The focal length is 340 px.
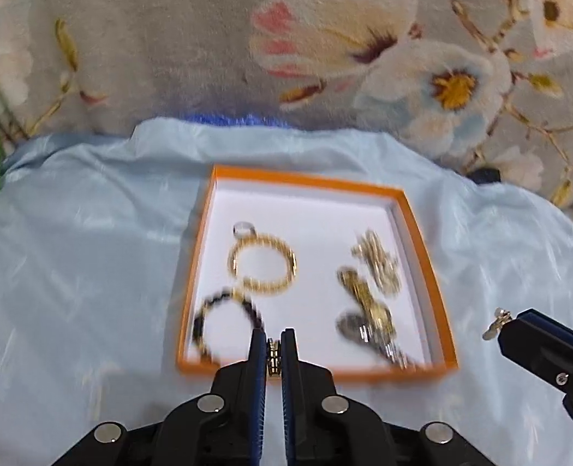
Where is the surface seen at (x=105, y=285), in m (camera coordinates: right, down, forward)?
(-0.150, 0.042, 0.248)

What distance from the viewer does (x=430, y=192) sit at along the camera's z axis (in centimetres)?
37.9

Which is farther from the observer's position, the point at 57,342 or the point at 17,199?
the point at 17,199

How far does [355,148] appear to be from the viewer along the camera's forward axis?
0.387 metres

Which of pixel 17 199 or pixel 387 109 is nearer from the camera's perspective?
pixel 17 199

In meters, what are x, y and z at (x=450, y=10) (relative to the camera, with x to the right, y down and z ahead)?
(0.189, -0.255, 0.288)

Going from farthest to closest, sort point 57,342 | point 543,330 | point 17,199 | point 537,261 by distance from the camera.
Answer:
point 537,261
point 17,199
point 57,342
point 543,330

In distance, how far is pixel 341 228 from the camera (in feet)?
1.117

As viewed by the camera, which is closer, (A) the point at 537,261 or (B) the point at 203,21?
(B) the point at 203,21

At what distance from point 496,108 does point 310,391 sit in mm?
479

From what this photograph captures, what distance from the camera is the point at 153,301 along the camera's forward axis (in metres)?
0.250

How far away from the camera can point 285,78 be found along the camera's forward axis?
1.192 ft

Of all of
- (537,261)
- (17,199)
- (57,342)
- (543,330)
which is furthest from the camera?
(537,261)

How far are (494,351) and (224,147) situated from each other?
0.349 metres

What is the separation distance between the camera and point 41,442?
140 mm

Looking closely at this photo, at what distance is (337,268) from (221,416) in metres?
0.239

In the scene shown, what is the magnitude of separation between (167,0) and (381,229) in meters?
0.335

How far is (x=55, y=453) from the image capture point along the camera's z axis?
138 mm

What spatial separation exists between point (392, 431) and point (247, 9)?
0.366 metres

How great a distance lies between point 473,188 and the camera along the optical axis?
45.7 cm

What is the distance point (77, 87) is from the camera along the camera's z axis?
1.072 feet

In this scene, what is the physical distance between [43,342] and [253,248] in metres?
0.198

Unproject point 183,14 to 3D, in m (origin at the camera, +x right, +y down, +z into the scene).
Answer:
(-0.106, -0.233, 0.289)
